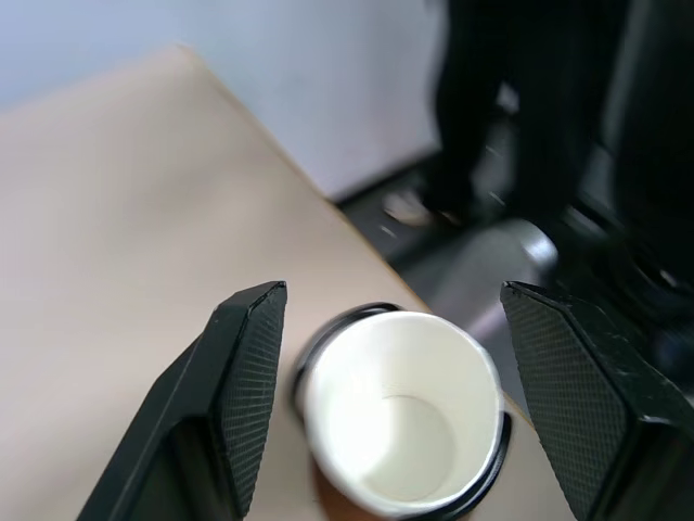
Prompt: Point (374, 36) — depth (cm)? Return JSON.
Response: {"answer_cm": 90.2}

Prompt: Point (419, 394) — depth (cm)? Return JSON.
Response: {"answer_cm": 22.7}

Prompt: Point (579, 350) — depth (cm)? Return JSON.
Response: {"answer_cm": 7.0}

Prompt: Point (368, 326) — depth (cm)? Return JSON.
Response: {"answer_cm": 19.4}

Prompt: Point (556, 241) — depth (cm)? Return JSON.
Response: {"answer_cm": 42.3}

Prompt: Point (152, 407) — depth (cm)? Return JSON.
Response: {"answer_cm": 6.2}

